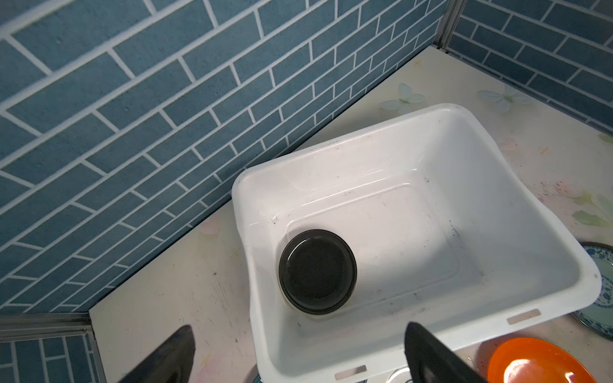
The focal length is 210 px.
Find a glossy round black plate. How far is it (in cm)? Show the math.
Position in the image: (318, 269)
Endpoints: (279, 271), (356, 271)
Size in the image = 356 - 279 = 77 px
Real size: about 14.9 cm
Distance = focal length * real size / size in the image = 210 * 14.9 / 77 = 40.6 cm
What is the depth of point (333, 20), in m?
0.39
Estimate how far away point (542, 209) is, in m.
0.29
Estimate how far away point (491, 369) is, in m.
0.34
